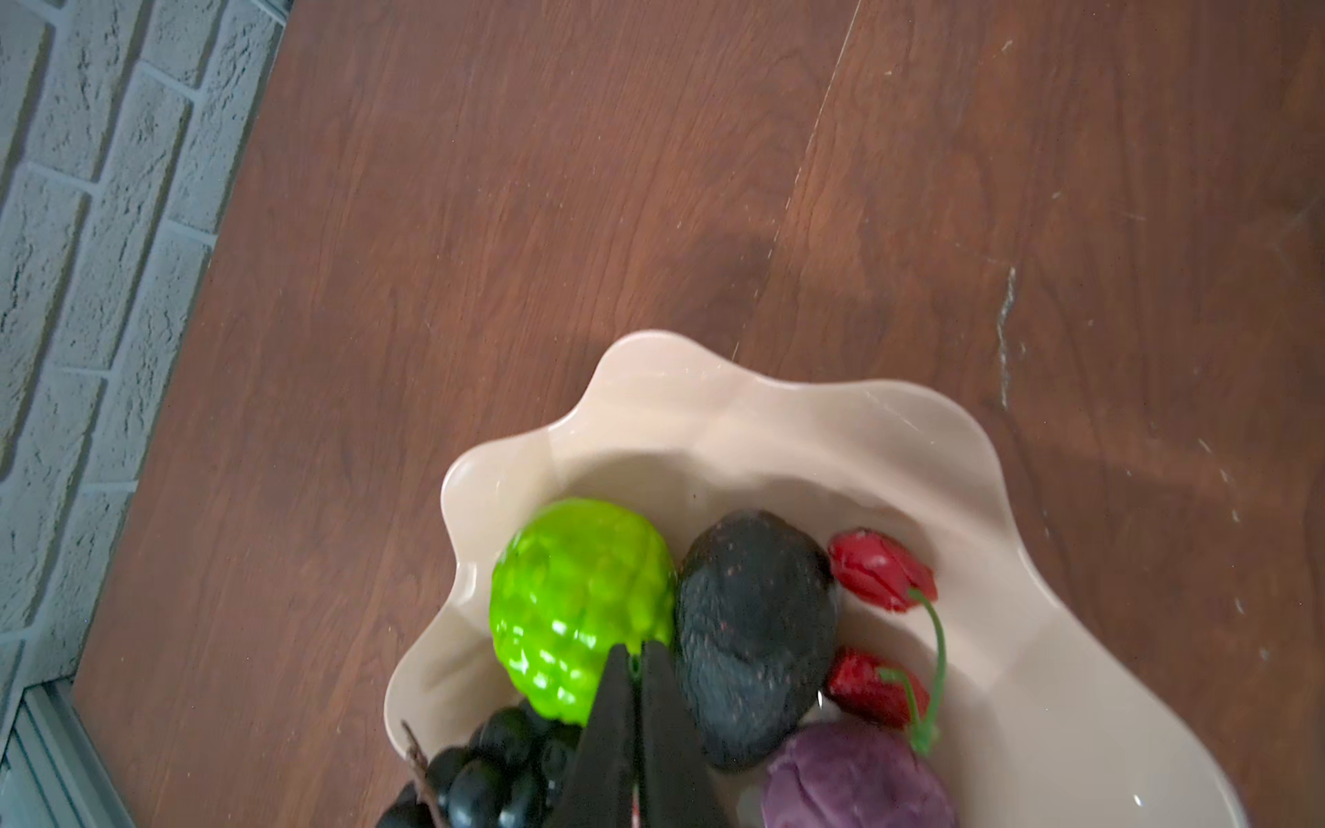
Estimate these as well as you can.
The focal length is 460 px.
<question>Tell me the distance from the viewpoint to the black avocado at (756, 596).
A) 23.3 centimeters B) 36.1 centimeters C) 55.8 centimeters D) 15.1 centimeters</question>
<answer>D)</answer>
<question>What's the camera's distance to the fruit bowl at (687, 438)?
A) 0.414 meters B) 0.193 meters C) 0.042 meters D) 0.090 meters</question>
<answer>B)</answer>
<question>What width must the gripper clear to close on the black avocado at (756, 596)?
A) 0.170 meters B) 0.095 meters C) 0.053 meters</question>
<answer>C)</answer>
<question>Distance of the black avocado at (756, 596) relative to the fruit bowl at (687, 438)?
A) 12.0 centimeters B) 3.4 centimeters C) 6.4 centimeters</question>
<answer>C)</answer>
